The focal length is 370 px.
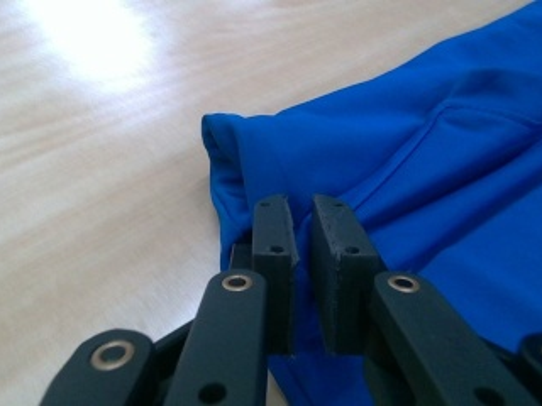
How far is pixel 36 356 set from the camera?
102mm

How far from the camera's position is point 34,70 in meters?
0.168

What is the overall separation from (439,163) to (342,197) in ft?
0.120

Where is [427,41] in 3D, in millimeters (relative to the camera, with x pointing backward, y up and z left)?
(-178, 78, -76)

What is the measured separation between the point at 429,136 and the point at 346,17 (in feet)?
0.296

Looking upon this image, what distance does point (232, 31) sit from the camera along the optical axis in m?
0.183

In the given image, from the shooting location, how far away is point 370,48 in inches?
6.90

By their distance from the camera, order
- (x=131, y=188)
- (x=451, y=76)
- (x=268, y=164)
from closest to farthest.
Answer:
(x=268, y=164) → (x=131, y=188) → (x=451, y=76)

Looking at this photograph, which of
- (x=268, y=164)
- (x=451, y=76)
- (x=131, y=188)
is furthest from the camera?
(x=451, y=76)

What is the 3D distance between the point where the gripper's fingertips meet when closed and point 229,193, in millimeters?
24

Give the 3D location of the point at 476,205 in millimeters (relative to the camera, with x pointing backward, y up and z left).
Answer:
(-114, -1, -64)

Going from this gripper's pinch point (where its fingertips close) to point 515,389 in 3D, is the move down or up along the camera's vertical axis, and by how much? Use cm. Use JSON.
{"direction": "down", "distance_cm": 1.6}

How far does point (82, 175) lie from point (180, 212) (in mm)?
43

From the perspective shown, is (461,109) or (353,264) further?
(461,109)

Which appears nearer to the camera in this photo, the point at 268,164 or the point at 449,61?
the point at 268,164

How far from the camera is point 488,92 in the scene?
15.4 centimetres

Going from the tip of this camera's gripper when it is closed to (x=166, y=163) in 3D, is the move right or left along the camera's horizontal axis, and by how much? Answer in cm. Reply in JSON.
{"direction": "left", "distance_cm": 4.8}

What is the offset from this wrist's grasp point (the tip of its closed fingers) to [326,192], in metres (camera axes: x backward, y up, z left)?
(-0.002, 0.011, -0.009)

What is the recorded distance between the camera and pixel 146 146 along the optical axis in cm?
14.3

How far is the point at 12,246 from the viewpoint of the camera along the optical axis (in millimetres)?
121

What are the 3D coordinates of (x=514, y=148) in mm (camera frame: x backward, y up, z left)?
(-133, 20, -88)

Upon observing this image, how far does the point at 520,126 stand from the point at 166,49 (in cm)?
15.6

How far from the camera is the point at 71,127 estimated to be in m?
0.149

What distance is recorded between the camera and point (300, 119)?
0.439ft

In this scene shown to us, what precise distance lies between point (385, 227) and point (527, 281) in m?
0.039

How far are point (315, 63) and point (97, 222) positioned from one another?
116 mm
